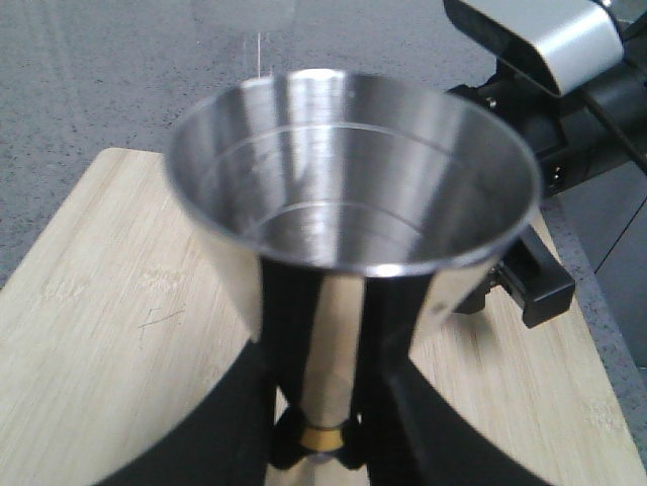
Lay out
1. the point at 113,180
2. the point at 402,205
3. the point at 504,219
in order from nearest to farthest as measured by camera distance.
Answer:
the point at 504,219
the point at 402,205
the point at 113,180

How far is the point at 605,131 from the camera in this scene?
0.22 meters

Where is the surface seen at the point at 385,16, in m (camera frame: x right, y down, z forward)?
(0.073, -0.244, 0.595)

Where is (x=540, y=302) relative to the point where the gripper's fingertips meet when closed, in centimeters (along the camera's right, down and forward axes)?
(8.1, -0.4, 7.0)

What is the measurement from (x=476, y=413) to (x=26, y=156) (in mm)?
308

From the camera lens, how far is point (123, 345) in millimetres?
211

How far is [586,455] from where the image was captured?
7.81 inches

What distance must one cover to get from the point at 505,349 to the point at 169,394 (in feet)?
0.49

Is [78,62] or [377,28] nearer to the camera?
[78,62]

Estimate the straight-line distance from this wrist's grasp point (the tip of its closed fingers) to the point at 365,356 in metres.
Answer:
0.05

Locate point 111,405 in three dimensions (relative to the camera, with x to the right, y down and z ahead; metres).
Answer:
(-0.081, 0.069, 0.191)

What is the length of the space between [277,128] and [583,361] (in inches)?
8.25

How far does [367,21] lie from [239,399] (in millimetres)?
563

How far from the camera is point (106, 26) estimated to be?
48.8 cm

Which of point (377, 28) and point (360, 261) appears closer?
point (360, 261)

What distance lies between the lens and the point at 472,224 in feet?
0.27

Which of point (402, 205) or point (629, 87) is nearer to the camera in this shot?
point (402, 205)

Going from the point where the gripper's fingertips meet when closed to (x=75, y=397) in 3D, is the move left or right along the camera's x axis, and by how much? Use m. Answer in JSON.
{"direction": "left", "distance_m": 0.095}

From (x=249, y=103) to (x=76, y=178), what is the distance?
27.6cm

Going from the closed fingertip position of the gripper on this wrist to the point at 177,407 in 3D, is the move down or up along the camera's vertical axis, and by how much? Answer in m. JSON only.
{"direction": "down", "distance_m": 0.038}

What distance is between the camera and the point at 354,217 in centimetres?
10.1

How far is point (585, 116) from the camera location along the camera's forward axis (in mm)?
220

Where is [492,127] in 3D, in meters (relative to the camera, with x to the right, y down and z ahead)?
(0.026, -0.015, 0.077)

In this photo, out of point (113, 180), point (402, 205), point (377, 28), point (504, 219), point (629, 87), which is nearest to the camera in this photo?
point (504, 219)

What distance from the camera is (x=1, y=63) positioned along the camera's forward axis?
0.41m

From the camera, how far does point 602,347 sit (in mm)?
262

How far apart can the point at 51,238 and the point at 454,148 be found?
23.1 cm
